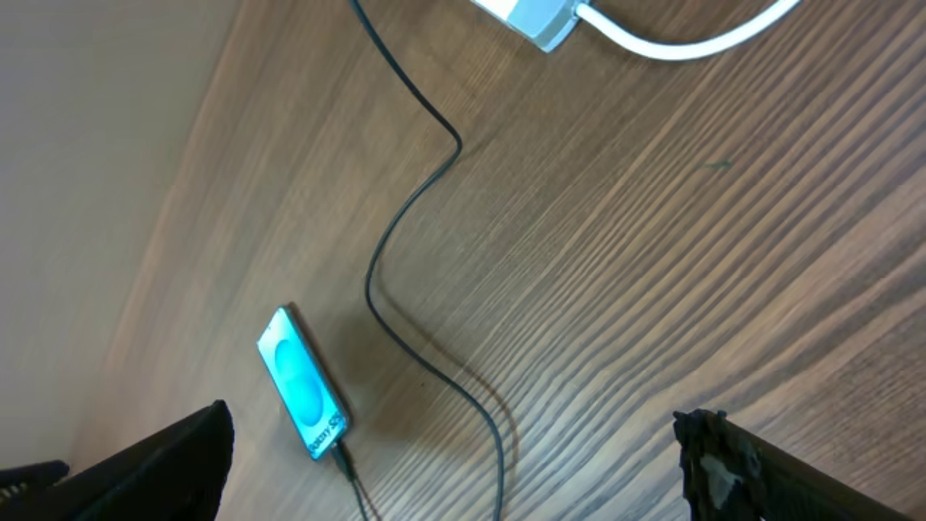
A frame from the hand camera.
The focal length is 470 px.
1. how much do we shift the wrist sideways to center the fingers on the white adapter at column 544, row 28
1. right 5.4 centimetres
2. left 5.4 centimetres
1
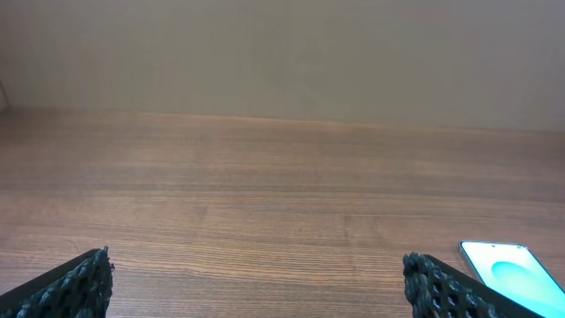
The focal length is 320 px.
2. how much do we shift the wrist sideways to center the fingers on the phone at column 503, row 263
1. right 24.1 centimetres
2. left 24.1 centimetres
1
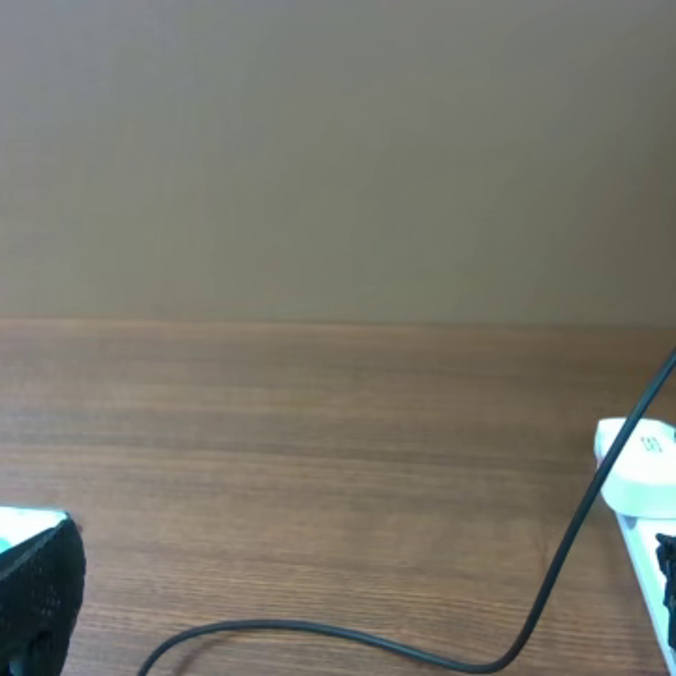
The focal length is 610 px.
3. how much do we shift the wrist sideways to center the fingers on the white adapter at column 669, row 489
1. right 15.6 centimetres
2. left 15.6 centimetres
1
